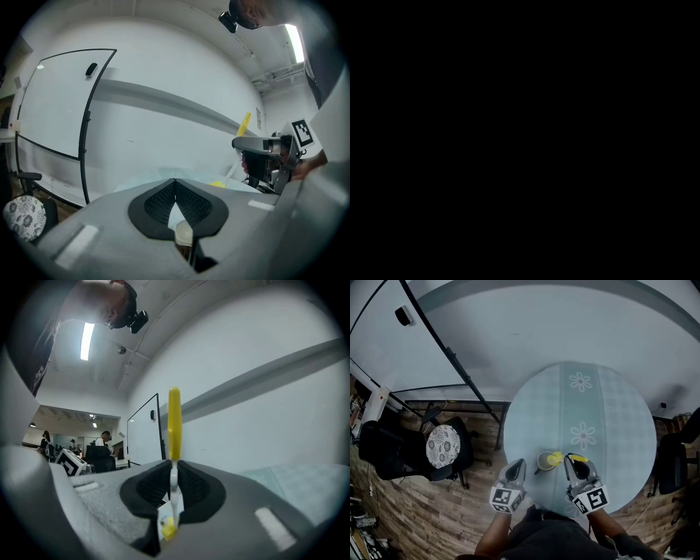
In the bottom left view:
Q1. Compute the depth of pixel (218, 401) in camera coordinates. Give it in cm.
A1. About 83.5 cm.

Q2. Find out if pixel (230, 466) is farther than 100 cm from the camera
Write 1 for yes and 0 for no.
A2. 0

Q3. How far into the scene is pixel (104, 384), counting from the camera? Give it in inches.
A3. About 95.3 in.

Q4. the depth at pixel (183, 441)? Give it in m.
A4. About 1.088 m.

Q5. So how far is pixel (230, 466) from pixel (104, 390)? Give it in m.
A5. About 3.907 m.

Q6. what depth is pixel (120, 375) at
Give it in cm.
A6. About 236.3 cm.

